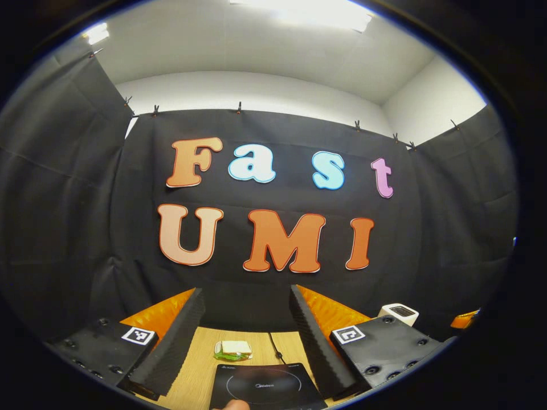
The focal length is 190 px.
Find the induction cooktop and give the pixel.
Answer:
[265, 387]

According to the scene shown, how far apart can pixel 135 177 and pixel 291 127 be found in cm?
94.6

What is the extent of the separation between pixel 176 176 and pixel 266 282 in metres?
0.72

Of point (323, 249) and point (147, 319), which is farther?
point (323, 249)

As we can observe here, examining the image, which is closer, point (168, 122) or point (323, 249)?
point (323, 249)

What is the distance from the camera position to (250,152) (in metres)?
0.90

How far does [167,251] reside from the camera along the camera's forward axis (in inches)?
27.78

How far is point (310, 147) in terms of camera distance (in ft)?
3.11

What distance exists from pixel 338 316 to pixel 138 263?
946 mm

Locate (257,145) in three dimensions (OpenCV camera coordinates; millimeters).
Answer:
(-74, -358, 916)

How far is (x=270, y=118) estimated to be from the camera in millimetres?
1009

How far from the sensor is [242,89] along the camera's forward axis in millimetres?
1753

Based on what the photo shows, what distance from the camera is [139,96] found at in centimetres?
145.0

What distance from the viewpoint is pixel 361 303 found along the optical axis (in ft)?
2.34

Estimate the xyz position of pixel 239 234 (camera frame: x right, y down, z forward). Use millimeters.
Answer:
(-144, 147, 766)

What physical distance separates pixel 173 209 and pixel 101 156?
1.753 ft

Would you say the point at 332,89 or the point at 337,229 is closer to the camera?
the point at 337,229

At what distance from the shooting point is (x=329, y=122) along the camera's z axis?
1053 mm
